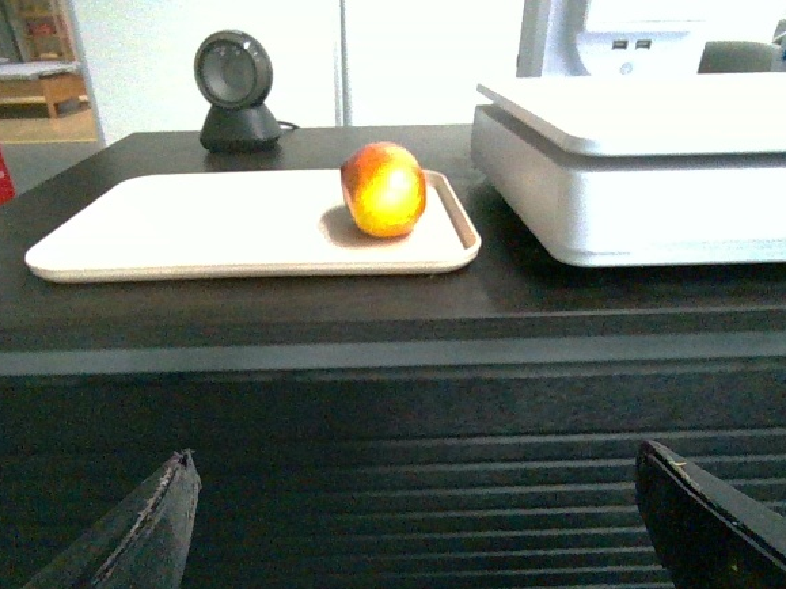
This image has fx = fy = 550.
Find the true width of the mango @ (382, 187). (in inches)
That'd be about 2.4 in.
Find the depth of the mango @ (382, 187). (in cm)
37.6 cm or so.
